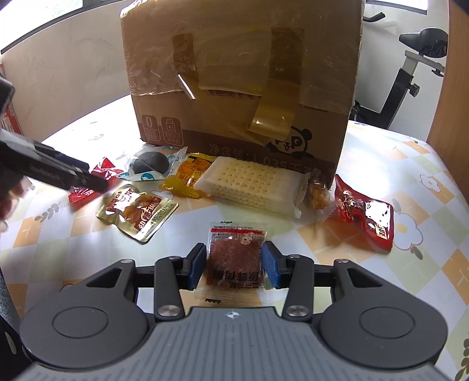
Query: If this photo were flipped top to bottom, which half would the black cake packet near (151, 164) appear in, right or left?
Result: left
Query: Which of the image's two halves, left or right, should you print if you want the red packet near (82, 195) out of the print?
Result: right
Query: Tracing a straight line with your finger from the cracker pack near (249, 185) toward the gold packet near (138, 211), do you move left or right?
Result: left
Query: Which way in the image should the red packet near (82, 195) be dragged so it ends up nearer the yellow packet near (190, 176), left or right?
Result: right
